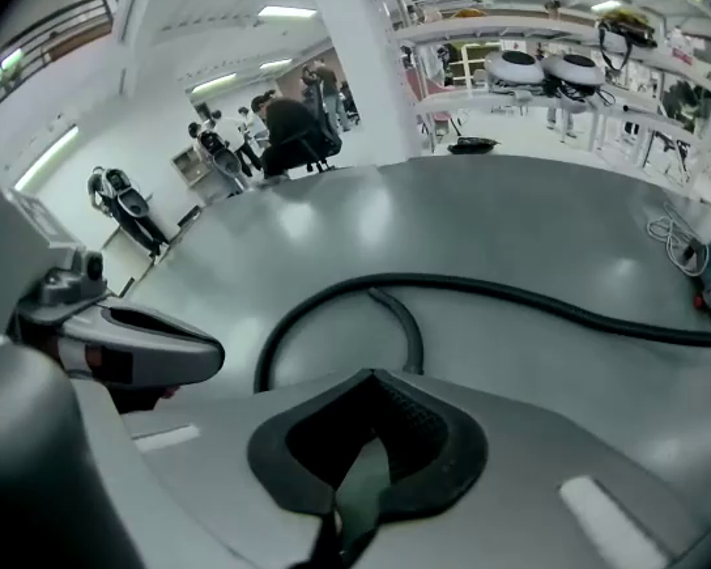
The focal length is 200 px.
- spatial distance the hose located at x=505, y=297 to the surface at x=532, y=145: 149 cm
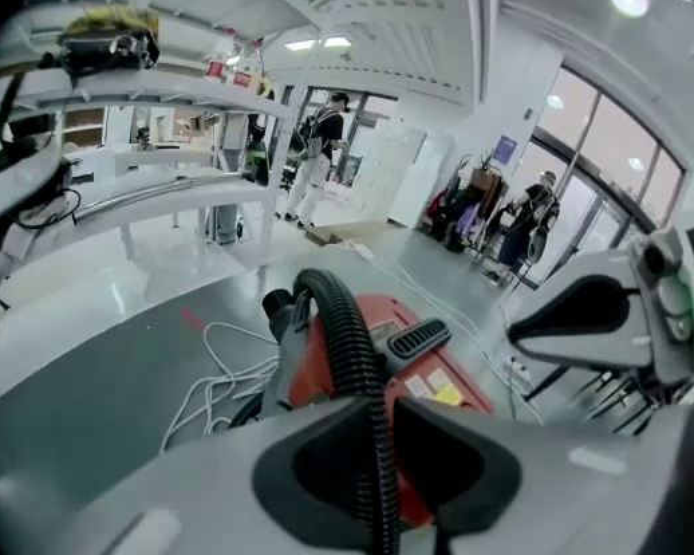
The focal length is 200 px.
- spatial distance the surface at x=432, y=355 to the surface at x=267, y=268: 99 cm
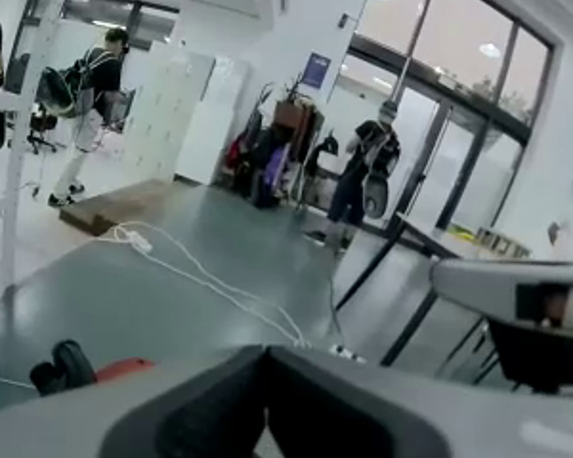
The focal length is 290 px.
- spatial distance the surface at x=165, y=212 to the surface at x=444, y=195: 423 cm
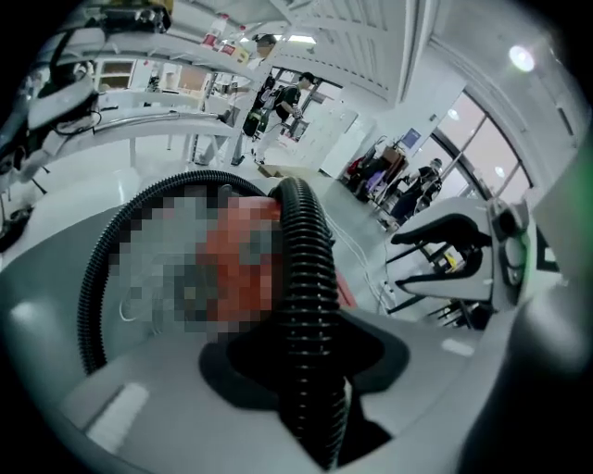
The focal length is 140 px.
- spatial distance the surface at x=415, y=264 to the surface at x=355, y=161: 258 cm
